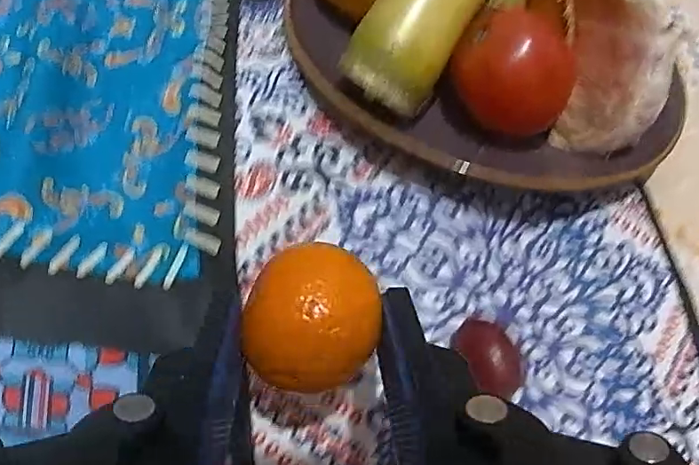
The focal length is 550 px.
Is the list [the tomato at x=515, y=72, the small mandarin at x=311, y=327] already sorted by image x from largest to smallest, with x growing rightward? yes
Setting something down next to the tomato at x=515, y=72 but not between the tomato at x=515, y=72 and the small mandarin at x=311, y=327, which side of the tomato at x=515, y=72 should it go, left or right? right
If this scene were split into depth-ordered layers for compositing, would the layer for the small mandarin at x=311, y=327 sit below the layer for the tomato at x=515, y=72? no
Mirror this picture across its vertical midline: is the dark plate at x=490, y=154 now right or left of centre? left
